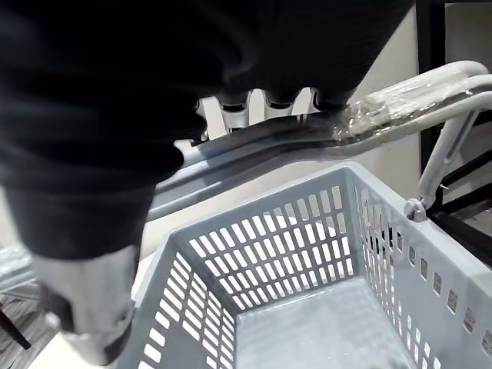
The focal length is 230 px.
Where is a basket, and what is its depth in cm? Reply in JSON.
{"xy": [315, 274], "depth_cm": 36.0}
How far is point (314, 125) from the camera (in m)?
0.092
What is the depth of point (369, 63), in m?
0.068
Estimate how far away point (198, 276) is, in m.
0.369
